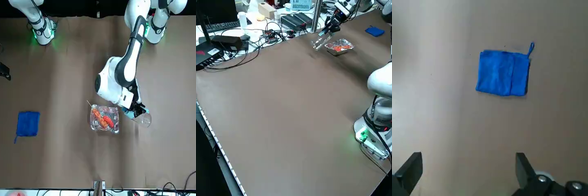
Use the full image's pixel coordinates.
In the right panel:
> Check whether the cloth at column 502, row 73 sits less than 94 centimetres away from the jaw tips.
yes
